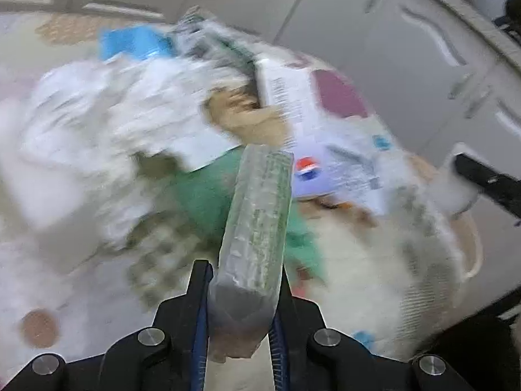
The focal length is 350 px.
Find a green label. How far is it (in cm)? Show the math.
Position in the image: (254, 239)
Edge pixels: (220, 247), (283, 263)
Size in the image = √((283 − 220)² + (263 − 247)²) = 65 px
Real size ≈ 1.9 cm
Distance = focal length × real size / size in the image = 350 × 1.9 / 65 = 10.2 cm
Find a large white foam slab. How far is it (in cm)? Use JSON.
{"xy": [39, 182], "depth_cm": 13.5}
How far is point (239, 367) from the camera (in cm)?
17.7
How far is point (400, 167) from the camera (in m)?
0.403
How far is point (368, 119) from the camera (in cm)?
45.0
